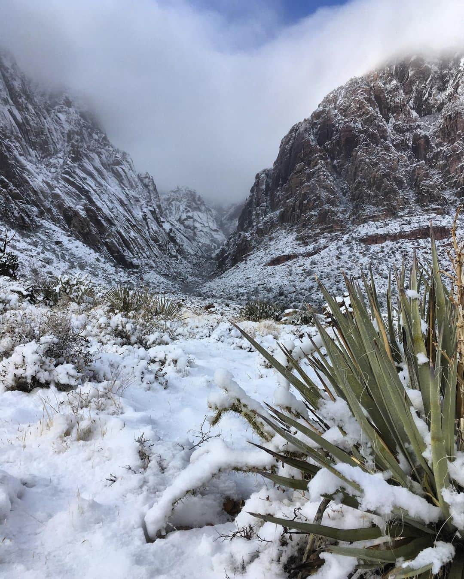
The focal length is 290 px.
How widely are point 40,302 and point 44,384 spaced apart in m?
5.21

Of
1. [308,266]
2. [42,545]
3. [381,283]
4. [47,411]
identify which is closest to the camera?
[42,545]

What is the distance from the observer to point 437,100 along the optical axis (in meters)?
75.4

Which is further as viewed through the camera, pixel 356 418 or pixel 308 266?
pixel 308 266

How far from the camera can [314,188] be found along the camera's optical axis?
7700cm

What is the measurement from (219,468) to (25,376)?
241 cm

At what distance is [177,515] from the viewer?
4.70ft

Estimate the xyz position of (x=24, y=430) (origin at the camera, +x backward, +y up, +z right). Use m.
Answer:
(-2.10, -1.03, -1.51)

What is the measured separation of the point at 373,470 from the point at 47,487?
168cm

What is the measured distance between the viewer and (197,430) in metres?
2.33

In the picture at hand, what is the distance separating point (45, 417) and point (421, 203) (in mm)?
71710

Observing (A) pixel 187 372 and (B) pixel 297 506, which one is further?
(A) pixel 187 372

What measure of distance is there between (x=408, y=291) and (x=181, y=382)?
2.85 meters

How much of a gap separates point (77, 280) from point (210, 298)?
26.2 meters

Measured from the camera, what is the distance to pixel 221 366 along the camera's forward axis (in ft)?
14.6

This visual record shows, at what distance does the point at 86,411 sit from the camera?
2402 millimetres

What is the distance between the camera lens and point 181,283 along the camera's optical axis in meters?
71.7

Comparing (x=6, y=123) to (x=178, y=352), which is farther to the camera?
(x=6, y=123)

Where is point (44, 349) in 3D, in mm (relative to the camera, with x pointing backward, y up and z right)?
(-3021, -626, -1962)

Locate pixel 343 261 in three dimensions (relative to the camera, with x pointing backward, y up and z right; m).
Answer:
(-47.78, 4.58, 18.41)

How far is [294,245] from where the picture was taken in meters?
64.6

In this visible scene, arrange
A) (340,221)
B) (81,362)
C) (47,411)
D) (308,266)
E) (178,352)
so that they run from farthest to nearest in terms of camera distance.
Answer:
1. (340,221)
2. (308,266)
3. (178,352)
4. (81,362)
5. (47,411)

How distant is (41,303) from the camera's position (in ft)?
23.4
